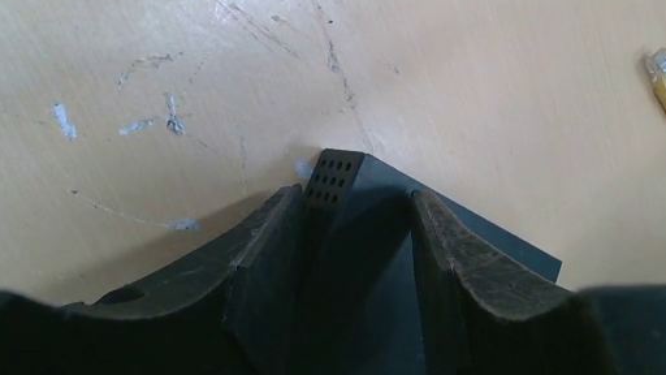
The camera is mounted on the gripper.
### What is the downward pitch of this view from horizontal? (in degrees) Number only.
61

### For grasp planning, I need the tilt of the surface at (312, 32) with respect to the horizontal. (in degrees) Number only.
0

